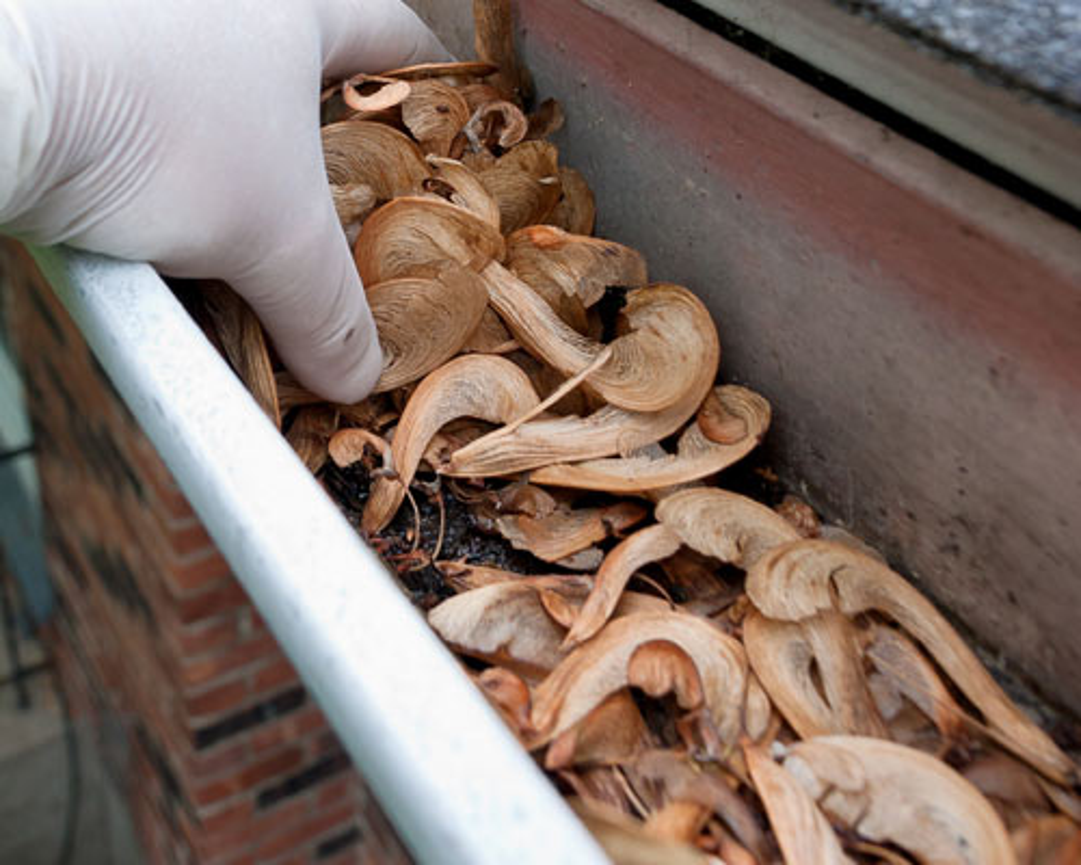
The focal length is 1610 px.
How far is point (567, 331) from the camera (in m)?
1.10
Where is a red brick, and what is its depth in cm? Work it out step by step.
Position in the image: (249, 777)
Endpoints: (193, 801), (303, 753)
Size in pixels = sqrt((303 - 193)^2 + (801 - 753)^2) = 120 px
True size ≈ 14.0 cm
Depth = focal length * true size / size in pixels = 1610 * 14.0 / 120 = 187.8 cm
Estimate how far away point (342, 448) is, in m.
1.08
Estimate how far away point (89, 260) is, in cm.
101.5
